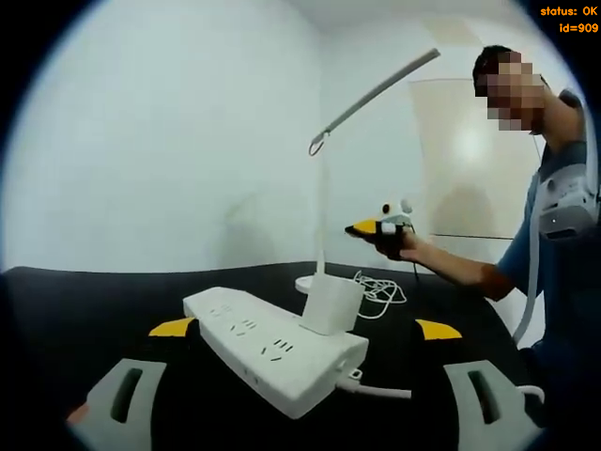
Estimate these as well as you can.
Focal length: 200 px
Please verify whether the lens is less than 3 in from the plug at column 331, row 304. no
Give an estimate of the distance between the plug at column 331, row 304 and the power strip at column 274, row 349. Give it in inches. roughly 2.4 in
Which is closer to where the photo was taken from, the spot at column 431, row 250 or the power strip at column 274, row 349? the power strip at column 274, row 349
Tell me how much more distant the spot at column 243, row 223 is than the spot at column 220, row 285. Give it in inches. roughly 8.7 in
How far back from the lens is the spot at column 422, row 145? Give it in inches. roughly 25.1 in
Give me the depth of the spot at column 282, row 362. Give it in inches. roughly 4.6 in
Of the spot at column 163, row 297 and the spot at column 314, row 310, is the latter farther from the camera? no
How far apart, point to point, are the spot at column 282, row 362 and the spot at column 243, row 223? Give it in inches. roughly 22.4 in
